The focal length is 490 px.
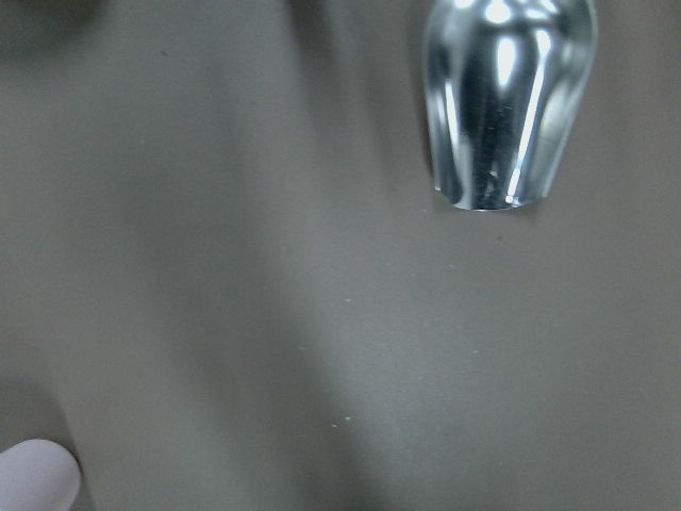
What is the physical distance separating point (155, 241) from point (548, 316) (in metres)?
0.276

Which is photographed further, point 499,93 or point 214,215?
point 214,215

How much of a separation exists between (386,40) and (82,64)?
0.198 m

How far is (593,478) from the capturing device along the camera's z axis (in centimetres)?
36.1

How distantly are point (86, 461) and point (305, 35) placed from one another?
1.110 ft

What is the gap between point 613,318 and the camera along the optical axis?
34.4 cm

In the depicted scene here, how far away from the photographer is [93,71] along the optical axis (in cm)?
32.0

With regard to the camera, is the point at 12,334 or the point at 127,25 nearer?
the point at 127,25

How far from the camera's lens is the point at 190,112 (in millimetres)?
324

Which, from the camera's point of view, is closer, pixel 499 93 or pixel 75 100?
pixel 499 93

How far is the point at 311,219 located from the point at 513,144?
0.138 m

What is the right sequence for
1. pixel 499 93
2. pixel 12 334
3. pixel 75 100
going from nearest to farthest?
pixel 499 93 → pixel 75 100 → pixel 12 334

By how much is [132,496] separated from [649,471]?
0.382 m

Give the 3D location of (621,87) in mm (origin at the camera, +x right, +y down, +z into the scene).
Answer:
(184, -109, 322)

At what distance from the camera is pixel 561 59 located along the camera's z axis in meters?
0.297

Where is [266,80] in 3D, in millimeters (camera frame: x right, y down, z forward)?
(-49, -113, 321)

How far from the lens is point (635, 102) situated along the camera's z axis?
32.3cm

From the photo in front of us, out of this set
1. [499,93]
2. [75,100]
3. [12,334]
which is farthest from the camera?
[12,334]

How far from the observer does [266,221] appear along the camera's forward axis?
13.15 inches

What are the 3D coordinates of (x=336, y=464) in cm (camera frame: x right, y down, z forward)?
(-0.4, 15.4, 35.9)

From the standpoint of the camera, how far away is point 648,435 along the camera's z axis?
0.356m

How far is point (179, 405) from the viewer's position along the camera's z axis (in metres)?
0.353

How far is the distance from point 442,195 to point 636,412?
21.3 centimetres
